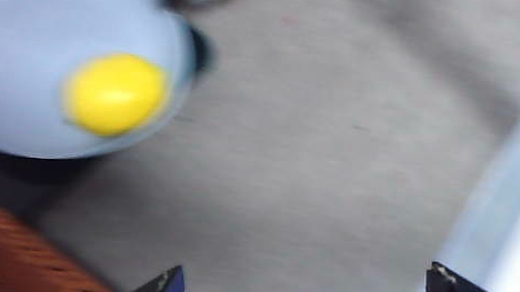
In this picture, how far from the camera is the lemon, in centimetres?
38.6 centimeters

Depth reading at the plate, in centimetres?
44.4 centimeters

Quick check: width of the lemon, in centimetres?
8.2 centimeters

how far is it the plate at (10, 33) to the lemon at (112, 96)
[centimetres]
14.1 centimeters

